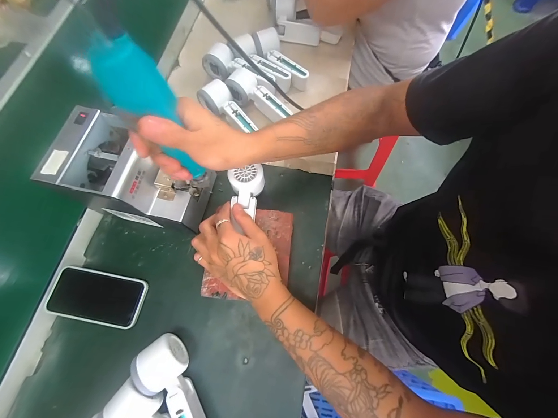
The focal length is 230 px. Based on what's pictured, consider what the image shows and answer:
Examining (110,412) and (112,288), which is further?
(112,288)

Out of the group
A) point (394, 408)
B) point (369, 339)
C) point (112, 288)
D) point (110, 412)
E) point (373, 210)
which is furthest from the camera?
point (373, 210)

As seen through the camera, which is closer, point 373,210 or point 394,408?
point 394,408

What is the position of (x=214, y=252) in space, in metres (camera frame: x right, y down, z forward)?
(-0.086, 0.058, 0.315)

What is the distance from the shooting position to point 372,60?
2.067 feet

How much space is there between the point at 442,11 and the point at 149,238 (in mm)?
774

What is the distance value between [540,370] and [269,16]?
0.81 m

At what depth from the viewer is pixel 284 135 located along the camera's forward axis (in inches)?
12.52

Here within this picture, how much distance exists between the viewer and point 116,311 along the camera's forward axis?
1.234 ft

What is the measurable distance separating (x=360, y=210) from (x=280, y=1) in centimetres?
53.7

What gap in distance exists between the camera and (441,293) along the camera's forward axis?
29.8cm

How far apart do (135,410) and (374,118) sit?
51.2 centimetres

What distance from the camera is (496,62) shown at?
24.4 cm

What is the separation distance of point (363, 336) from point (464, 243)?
0.33 meters

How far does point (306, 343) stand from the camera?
28.6 cm

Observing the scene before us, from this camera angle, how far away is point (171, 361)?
1.045 feet

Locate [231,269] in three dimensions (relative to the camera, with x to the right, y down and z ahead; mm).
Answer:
(-63, 81, 311)

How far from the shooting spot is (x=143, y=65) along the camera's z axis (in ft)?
0.60

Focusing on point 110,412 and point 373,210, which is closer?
point 110,412

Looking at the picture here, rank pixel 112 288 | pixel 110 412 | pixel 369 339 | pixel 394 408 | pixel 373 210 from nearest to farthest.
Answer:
pixel 394 408 → pixel 110 412 → pixel 112 288 → pixel 369 339 → pixel 373 210

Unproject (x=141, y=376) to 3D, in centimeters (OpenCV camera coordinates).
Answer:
(-17.9, 21.8, 30.6)

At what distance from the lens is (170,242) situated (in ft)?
1.39

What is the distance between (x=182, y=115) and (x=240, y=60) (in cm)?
33.8
